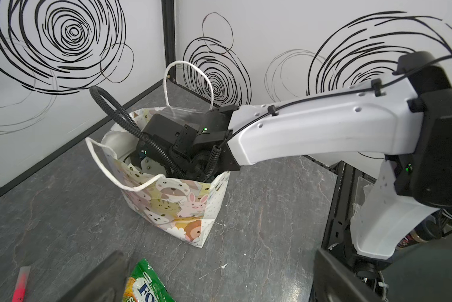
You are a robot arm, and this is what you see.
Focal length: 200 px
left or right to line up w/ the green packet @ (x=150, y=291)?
left
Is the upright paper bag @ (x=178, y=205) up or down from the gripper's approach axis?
down
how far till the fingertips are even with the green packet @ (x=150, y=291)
15 centimeters
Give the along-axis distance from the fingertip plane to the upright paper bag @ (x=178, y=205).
18 centimeters
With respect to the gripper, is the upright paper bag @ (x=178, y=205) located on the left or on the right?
left
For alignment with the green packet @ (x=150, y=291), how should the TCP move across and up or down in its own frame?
left by 13 centimeters, then down by 31 centimeters
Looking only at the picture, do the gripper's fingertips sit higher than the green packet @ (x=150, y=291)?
yes
